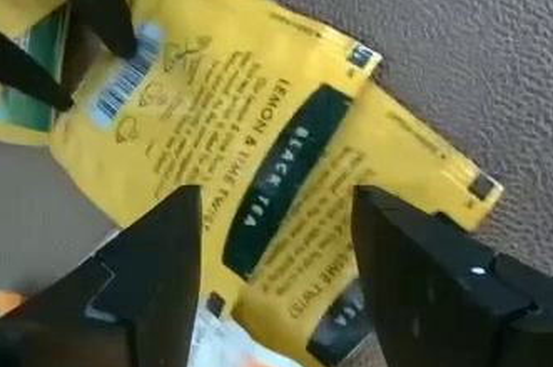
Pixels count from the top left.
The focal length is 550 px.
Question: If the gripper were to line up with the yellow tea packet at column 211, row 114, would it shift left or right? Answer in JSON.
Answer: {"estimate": "left"}

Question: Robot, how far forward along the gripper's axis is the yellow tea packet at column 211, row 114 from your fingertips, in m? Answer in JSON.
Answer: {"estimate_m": 0.023}

